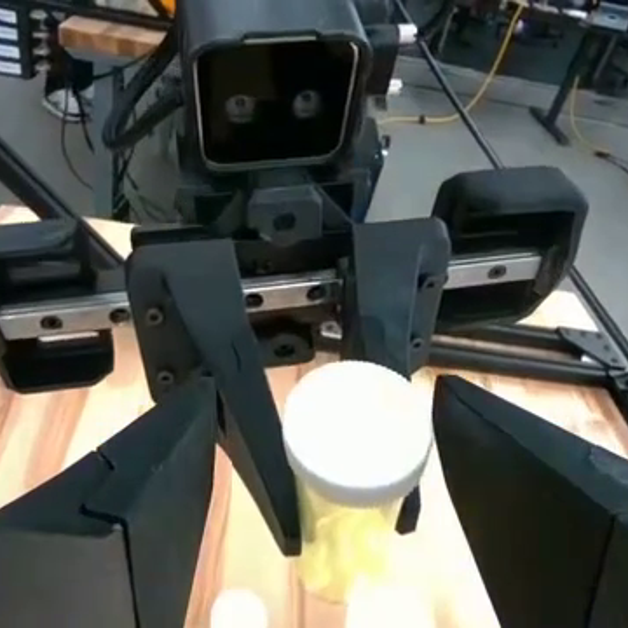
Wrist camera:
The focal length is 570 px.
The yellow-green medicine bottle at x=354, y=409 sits 11 mm from the gripper's fingertips.
